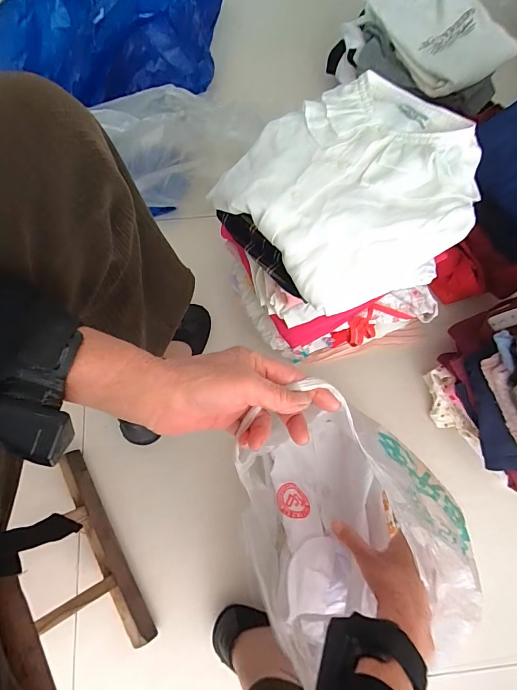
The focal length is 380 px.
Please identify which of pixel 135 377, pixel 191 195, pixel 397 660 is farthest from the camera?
pixel 191 195

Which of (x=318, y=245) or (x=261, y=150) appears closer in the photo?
(x=318, y=245)

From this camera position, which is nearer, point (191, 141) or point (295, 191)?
point (295, 191)

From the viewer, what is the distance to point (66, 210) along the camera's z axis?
0.937 feet

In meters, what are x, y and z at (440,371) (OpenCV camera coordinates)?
(0.299, 0.043, 0.634)

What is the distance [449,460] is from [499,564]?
0.168 m

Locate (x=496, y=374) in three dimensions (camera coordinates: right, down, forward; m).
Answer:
(0.324, 0.040, 0.525)

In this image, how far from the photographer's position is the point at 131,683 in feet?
1.725

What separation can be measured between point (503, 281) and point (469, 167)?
0.281 metres

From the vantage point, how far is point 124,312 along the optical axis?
1.294ft

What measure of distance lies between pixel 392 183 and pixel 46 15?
2.386 feet

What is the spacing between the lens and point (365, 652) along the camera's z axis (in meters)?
0.300

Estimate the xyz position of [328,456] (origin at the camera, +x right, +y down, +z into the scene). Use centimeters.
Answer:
(10.1, 16.1, 55.4)

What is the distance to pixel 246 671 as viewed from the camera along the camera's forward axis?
0.439 meters

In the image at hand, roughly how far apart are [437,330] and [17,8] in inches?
36.53

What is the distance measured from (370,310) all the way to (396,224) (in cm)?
17.3

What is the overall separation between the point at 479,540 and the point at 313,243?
0.562 metres

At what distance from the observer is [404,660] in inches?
11.36

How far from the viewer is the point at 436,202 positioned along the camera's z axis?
41.9 centimetres

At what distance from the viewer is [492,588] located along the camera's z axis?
0.595 m

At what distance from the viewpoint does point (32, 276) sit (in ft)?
0.878

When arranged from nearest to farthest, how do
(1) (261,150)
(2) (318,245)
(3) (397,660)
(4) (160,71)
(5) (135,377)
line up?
(5) (135,377) < (3) (397,660) < (2) (318,245) < (1) (261,150) < (4) (160,71)

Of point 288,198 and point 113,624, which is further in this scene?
point 113,624
